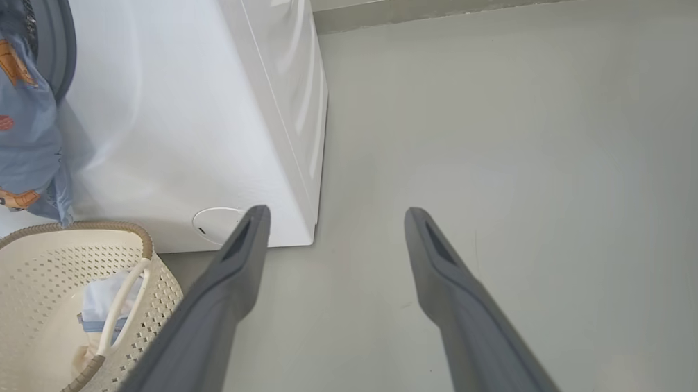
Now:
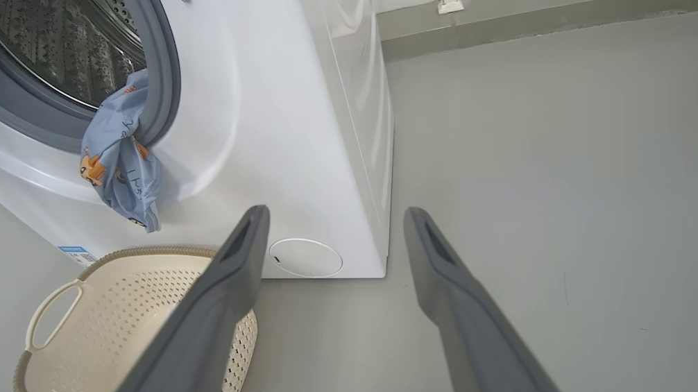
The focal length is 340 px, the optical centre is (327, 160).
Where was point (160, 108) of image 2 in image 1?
[55, 67]
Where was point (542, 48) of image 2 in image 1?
[469, 26]
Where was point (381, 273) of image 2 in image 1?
[308, 241]
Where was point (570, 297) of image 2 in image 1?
[478, 255]
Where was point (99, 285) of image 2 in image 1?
[5, 266]
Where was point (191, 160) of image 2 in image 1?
[93, 128]
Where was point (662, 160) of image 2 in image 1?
[565, 131]
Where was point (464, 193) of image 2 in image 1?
[390, 162]
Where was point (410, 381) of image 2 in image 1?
[332, 340]
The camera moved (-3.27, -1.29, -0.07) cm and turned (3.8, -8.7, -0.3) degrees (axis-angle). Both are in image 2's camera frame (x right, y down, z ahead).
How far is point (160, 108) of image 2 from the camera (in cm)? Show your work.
Match in image 1: (55, 67)
Lens distortion: too large to triangulate
Depth by eye: about 36.3 cm
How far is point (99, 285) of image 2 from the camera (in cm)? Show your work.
Match in image 1: (5, 266)
Lens distortion: too large to triangulate
Depth by eye: about 53.5 cm
